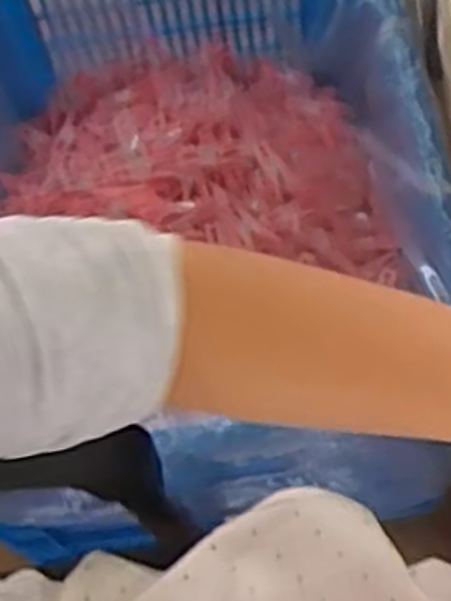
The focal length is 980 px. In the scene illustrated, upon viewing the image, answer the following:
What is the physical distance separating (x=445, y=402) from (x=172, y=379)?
10.0 centimetres

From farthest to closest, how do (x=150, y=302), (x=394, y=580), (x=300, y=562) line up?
(x=300, y=562), (x=394, y=580), (x=150, y=302)

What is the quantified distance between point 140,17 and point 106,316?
1.031 m

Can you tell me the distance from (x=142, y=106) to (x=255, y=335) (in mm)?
905

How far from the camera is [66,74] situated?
4.459 feet

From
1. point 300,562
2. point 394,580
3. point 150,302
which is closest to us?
point 150,302

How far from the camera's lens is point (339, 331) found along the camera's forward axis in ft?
1.139

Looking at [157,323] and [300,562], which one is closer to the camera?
[157,323]

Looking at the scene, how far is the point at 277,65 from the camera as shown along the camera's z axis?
1.303 m

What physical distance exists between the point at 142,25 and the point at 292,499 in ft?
3.049

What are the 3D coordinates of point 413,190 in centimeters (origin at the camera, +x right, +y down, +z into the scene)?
(17.0, -9.9, 87.6)

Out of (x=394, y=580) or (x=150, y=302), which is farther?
(x=394, y=580)

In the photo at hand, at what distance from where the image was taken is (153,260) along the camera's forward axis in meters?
0.367

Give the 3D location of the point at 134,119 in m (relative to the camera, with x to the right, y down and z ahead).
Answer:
(-0.111, -0.221, 1.197)

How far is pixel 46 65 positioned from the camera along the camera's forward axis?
134.3 cm

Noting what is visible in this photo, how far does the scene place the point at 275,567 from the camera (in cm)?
49.9

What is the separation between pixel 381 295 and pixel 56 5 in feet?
3.360

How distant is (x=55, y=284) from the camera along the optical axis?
1.106ft

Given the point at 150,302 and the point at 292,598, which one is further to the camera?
the point at 292,598

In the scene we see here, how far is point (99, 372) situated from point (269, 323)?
0.202ft

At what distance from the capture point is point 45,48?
1.319 metres

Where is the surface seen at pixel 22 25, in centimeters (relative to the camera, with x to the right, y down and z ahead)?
(-26.4, -35.8, 127.9)

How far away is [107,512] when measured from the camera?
0.835 metres
